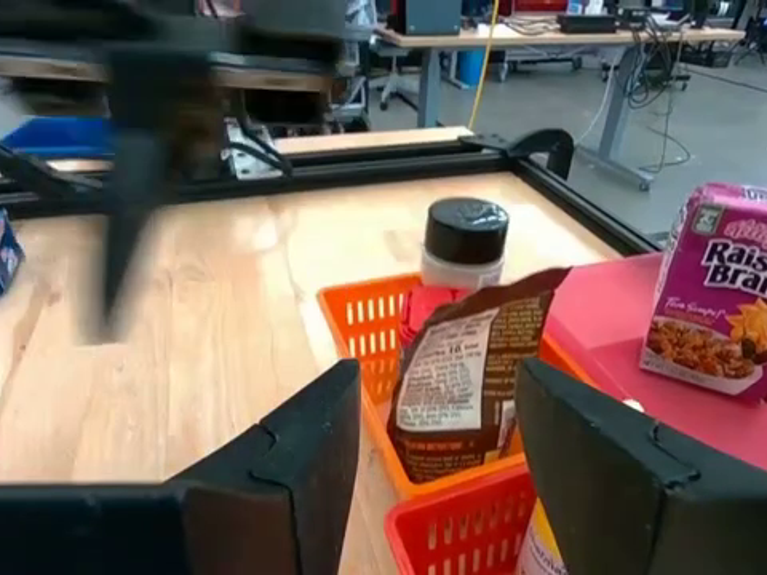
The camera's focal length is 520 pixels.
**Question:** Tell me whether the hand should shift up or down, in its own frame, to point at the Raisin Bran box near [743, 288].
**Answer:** Move down.

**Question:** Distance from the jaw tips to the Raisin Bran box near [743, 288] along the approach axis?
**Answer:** 17.4 cm forward.

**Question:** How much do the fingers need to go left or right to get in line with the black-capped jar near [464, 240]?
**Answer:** Estimate: 3.0 cm right.

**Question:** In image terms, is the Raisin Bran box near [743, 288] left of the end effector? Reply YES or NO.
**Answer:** NO

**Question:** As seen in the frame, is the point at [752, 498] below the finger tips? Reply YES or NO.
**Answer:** YES.

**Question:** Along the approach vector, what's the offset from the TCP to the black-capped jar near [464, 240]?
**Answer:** About 16.4 cm, forward only.

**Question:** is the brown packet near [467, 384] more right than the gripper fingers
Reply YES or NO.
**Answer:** YES

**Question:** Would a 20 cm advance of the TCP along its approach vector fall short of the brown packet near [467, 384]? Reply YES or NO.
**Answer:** NO

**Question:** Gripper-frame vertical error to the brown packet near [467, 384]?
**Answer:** It's 6.5 cm down.

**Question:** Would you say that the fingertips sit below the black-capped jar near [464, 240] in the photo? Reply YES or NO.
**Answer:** YES.

